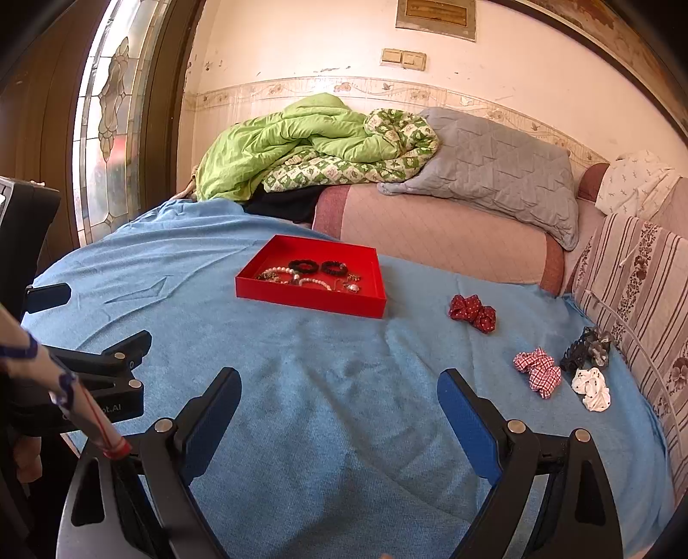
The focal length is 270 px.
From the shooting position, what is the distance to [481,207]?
2.134 feet

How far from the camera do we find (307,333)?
1.140 feet

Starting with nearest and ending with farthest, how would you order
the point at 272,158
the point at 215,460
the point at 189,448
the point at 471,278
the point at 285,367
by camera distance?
the point at 189,448, the point at 215,460, the point at 285,367, the point at 471,278, the point at 272,158

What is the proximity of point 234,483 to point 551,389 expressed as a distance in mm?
382

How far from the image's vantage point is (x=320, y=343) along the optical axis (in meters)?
0.333

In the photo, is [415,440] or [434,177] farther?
[434,177]

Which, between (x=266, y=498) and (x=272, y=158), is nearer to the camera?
(x=266, y=498)

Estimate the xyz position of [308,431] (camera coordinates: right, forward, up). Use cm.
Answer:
(-2.8, 21.0, -11.9)

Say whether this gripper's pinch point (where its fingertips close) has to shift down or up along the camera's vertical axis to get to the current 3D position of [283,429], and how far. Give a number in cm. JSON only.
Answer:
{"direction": "down", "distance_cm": 8.1}

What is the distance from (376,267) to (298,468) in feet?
1.370

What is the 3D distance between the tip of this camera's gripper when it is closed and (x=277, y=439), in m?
0.124

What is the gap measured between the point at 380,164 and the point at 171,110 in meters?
1.068

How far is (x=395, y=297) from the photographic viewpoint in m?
0.476

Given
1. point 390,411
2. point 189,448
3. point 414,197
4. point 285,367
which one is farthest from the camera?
point 414,197

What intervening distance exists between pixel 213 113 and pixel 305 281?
113.1 cm

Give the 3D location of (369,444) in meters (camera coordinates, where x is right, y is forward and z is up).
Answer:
(0.026, 0.209, -0.132)

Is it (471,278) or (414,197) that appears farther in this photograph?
(414,197)

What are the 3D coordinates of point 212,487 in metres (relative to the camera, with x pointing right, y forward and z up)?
(-0.098, 0.145, -0.147)

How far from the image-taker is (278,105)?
34.34 inches

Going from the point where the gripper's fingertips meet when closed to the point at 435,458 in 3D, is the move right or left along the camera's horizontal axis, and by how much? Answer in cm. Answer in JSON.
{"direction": "right", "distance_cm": 8.6}

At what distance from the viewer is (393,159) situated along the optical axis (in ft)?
2.164

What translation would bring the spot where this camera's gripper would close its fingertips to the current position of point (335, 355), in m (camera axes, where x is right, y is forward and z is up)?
(-0.006, 0.188, -0.035)

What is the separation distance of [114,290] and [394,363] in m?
0.466

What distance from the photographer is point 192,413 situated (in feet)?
0.232

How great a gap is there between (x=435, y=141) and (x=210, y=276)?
2.181ft

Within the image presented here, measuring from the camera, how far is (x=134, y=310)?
30.5 cm

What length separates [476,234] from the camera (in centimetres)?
64.9
